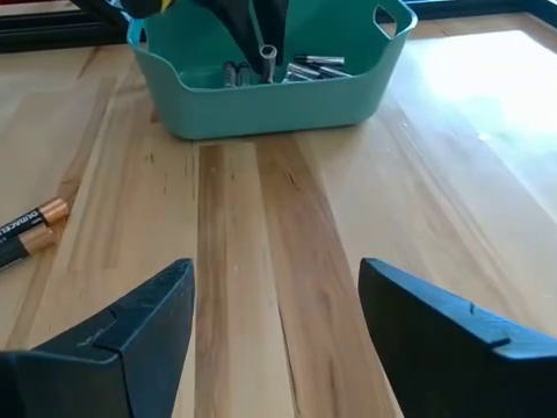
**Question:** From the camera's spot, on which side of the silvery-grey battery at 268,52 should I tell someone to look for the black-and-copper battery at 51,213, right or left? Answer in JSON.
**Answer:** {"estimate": "left"}

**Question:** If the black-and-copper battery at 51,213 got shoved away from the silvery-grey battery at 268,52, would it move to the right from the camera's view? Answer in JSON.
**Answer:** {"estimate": "no"}

